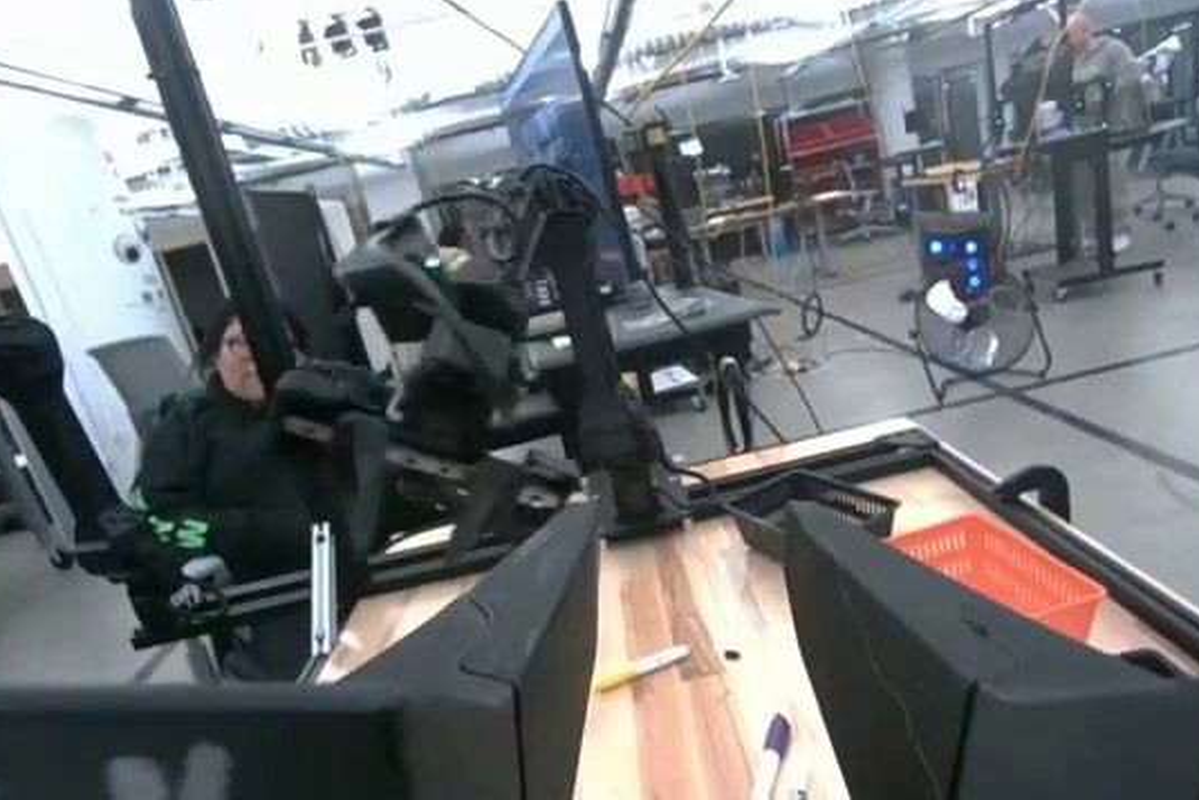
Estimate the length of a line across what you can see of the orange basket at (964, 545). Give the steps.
Real size ≈ 15.6 cm
Opposite edges: (929, 529), (1095, 612)
Size in the image = √((1095 − 929)² + (612 − 529)²) = 186 px
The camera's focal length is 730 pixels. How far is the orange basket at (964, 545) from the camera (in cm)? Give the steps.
Distance = focal length × real size ÷ size in the image = 730 × 15.6 ÷ 186 = 61.2 cm
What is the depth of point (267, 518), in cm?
134.6
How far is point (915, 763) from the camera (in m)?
0.069
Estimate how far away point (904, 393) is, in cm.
345.4
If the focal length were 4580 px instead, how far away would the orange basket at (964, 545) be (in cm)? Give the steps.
Distance = focal length × real size ÷ size in the image = 4580 × 15.6 ÷ 186 = 384.1 cm
